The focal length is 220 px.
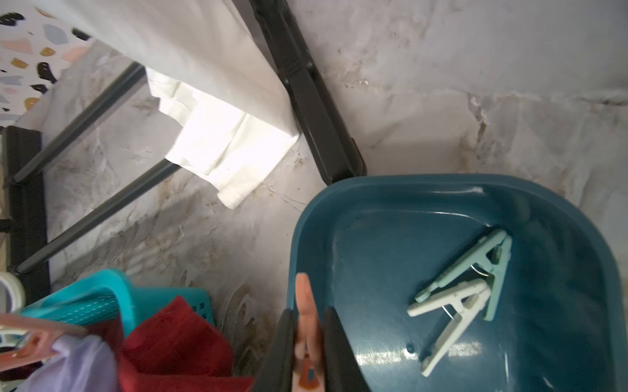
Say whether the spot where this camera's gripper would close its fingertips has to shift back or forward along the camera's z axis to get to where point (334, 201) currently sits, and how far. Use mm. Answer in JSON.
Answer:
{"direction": "forward", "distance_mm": 68}

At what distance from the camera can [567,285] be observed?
119mm

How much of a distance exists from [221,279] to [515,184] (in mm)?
271

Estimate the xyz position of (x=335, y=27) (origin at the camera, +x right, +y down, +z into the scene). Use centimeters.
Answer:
(2.8, -16.7, 23.5)

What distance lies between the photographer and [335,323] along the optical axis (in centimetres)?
8.2

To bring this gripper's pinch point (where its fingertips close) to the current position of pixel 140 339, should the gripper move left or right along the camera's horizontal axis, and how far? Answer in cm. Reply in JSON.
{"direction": "left", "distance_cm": 11.4}

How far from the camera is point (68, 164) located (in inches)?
15.95

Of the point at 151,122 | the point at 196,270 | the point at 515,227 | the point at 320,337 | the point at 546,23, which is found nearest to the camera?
the point at 320,337

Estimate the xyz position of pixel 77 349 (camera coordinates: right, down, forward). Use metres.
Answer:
(-0.149, 0.092, 0.140)

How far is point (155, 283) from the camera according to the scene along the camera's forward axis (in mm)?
294

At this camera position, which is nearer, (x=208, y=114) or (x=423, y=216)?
(x=423, y=216)

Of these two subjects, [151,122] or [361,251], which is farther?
[151,122]

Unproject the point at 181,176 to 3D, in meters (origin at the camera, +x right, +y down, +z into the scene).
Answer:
(-0.173, -0.023, 0.297)

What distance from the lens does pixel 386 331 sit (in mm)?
186

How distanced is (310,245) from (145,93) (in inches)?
14.26

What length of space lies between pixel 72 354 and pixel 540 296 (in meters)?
0.30

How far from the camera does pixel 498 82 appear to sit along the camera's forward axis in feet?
0.58

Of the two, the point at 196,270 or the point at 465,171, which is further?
the point at 196,270

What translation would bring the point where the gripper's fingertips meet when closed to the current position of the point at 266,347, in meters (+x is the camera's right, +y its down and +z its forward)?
(-0.045, 0.097, 0.132)

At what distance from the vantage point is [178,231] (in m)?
0.29

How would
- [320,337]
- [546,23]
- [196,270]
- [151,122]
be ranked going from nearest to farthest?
[320,337]
[546,23]
[196,270]
[151,122]

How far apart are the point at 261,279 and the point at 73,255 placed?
1.220 ft

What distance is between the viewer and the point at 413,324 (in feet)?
0.59

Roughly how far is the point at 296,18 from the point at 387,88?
0.14 metres

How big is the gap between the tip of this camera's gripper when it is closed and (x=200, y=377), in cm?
10.1

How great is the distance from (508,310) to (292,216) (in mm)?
186

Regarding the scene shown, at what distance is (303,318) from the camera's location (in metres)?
0.09
